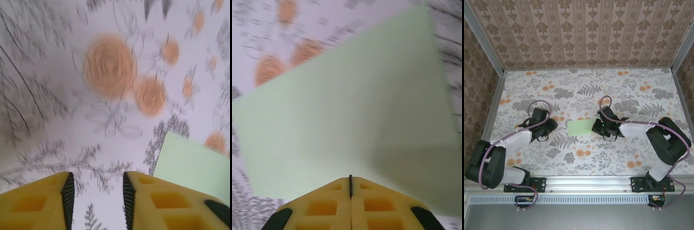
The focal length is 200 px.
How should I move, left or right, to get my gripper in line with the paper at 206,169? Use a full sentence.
To line up with the paper at 206,169, the gripper must shift right.
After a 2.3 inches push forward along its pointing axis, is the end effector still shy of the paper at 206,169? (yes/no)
yes
